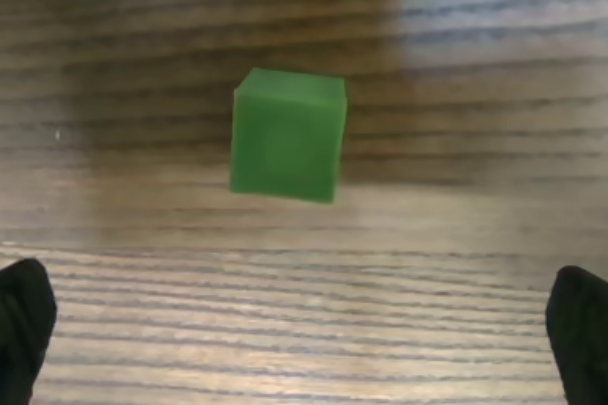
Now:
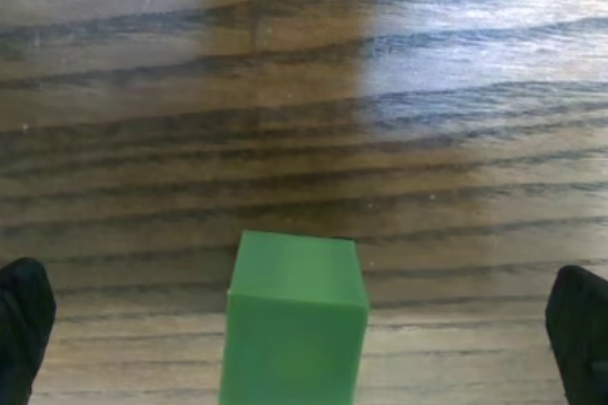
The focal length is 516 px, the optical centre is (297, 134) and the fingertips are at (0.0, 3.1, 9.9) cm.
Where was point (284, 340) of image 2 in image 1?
[278, 134]
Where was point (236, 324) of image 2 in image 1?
[241, 120]
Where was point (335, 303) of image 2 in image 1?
[318, 105]
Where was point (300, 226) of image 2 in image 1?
[300, 65]
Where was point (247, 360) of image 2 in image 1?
[250, 150]
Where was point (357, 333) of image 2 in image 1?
[335, 130]
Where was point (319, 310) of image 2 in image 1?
[306, 109]
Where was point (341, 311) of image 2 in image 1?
[322, 111]
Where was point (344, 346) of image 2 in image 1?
[325, 141]
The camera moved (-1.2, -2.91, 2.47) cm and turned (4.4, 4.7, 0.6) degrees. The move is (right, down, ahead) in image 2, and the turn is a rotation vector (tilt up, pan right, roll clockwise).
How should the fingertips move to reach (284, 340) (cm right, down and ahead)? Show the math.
In image 1: (278, 134)
Lens distortion: small
Without the rotation = (278, 134) rotated by (-4.4, -4.7, -0.6) degrees = (235, 174)
Parallax in y = 174 - 340 = -166 px
Pixels from centre = 174 - 134 = 40 px
Depth = (focal length * move down - pixels from centre * move ahead) / parallax = (516 * (-2.91) - 40 * 2.47) / (-166) = (-1501.56 - 98.8) / (-166) = -1600.36 / (-166) = 9.6 cm
Right of the camera = (x - centre x) * depth / focal length = (284 - 297) * 9.6 / 516 = -0.2 cm
Down from the camera = (y - centre y) * depth / focal length = (340 - 134) * 9.6 / 516 = 3.8 cm
From the fingertips = (right, down, depth) - fingertips = (-0.2, 3.8, 9.6) - (0.0, 3.1, 9.9) = (-0.2, 0.7, -0.3) cm
Would closing now pinch that exact spot? yes
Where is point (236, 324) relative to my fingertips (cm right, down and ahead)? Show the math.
In image 1: (241, 120)
Lens distortion: small
Without the rotation = (241, 120) rotated by (-4.4, -4.7, -0.6) degrees = (198, 161)
Parallax in y = 161 - 324 = -163 px
Pixels from centre = 161 - 134 = 27 px
Depth = (focal length * move down - pixels from centre * move ahead) / parallax = (516 * (-2.91) - 27 * 2.47) / (-163) = (-1501.56 - 66.69) / (-163) = -1568.25 / (-163) = 9.6 cm
Right of the camera = (x - centre x) * depth / focal length = (236 - 297) * 9.6 / 516 = -1.1 cm
Down from the camera = (y - centre y) * depth / focal length = (324 - 134) * 9.6 / 516 = 3.5 cm
From the fingertips = (right, down, depth) - fingertips = (-1.1, 3.5, 9.6) - (0.0, 3.1, 9.9) = (-1.1, 0.4, -0.3) cm
Would closing now pinch that exact spot? yes
